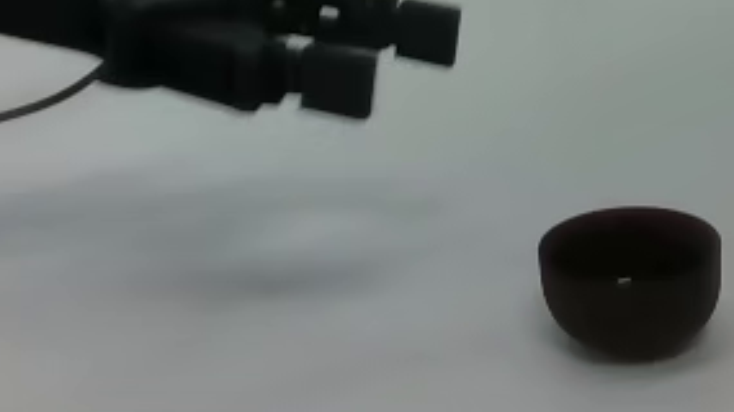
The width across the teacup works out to 0.048 m.
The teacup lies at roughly 0.451 m from the camera.
